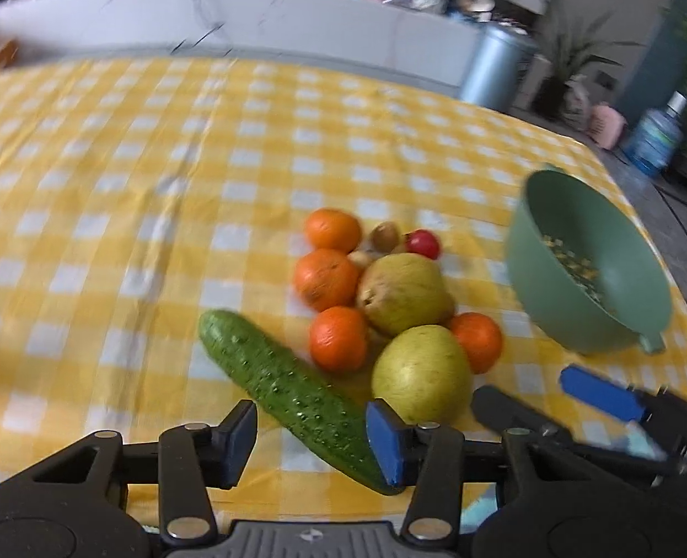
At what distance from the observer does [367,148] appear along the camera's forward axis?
1.511 ft

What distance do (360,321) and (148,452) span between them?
185mm

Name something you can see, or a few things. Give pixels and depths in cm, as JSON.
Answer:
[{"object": "green cucumber", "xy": [293, 392], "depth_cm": 22.5}, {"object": "green colander bowl", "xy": [585, 263], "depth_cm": 42.5}]

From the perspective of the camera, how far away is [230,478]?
0.317 feet

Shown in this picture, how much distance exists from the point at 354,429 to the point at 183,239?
0.20 meters

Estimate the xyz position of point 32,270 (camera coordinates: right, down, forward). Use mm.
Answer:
(-248, -12, 262)

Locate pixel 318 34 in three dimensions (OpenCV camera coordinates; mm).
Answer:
(-84, -1047, 1532)

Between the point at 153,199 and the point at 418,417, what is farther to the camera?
the point at 153,199

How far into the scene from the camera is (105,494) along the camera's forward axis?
0.06 meters

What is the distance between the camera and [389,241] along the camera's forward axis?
13.75 inches

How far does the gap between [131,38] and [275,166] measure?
1.60 metres

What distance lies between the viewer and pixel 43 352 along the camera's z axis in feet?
0.74

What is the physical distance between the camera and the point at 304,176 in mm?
400

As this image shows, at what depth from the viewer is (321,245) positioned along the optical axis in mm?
320

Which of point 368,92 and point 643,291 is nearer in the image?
point 643,291

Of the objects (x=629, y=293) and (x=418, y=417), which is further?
(x=629, y=293)

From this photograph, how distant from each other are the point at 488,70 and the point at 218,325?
1.68 metres

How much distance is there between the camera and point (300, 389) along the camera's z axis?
226mm
